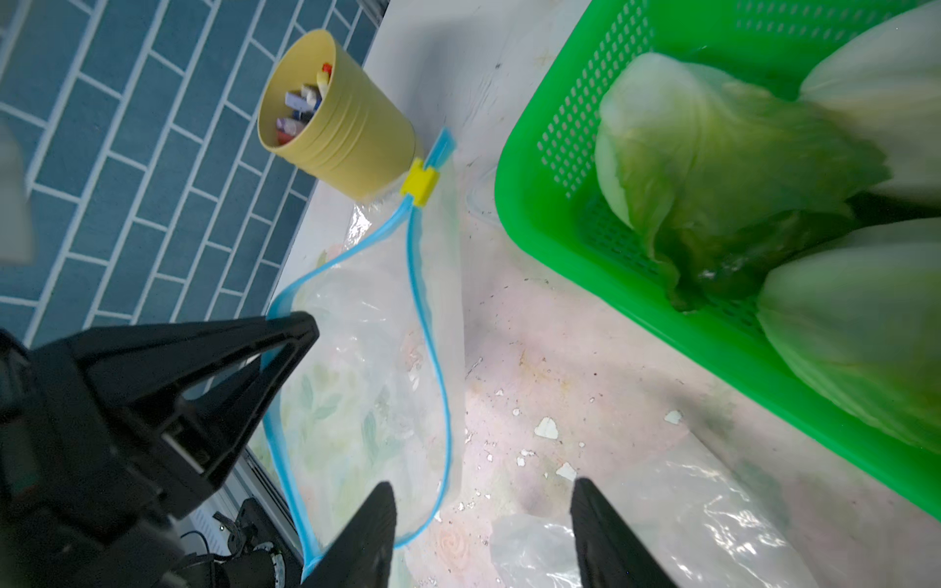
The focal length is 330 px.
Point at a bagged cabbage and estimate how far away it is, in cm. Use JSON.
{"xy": [730, 176], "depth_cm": 17.6}
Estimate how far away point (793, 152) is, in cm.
16.9
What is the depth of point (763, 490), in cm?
22.1
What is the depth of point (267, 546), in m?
0.41
